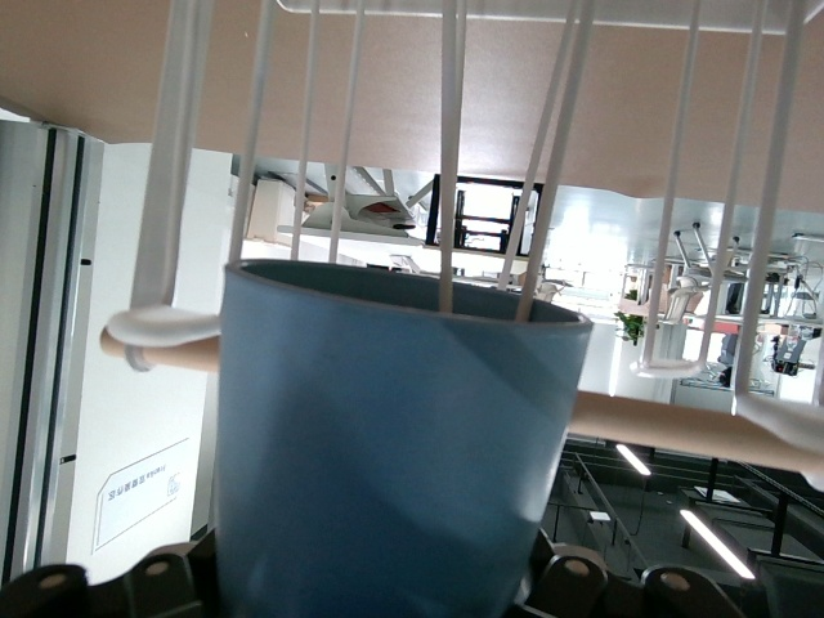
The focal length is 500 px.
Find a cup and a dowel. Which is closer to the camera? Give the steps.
Cup: pixel (386, 424), depth ≈ 7.8 cm
Dowel: pixel (671, 426), depth ≈ 14.2 cm
Compare the depths: 7.8 < 14.2
Closer to the camera: cup
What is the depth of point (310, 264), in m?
0.133
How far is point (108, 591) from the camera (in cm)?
9.9
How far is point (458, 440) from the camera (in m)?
0.081
